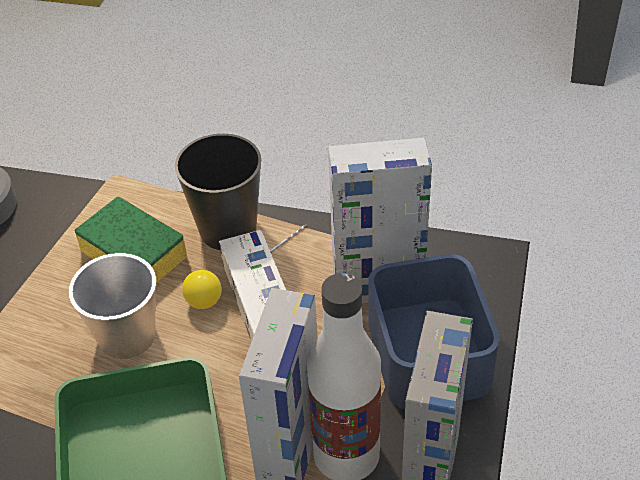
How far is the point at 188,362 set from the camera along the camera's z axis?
36.93 inches

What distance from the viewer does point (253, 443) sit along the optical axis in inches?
32.39

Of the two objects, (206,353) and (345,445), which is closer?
(345,445)

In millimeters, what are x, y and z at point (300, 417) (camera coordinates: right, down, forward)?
(-16, 147, 828)

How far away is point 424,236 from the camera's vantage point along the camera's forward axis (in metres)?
0.960

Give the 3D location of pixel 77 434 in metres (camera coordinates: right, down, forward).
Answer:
(-0.225, 0.180, 0.927)

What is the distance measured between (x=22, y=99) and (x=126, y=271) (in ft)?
4.924

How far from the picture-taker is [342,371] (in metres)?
0.776

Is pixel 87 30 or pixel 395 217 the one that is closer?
pixel 395 217

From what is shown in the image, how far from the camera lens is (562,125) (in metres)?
2.222

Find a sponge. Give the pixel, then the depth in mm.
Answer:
[131, 236], 1054 mm

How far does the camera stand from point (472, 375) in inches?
35.92

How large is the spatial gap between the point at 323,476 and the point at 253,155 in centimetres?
34.7

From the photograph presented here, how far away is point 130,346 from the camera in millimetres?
971

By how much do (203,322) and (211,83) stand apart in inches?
56.46

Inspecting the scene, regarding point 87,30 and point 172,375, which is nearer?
point 172,375

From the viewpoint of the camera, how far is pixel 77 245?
1.095 m

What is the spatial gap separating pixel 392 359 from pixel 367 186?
0.515 ft
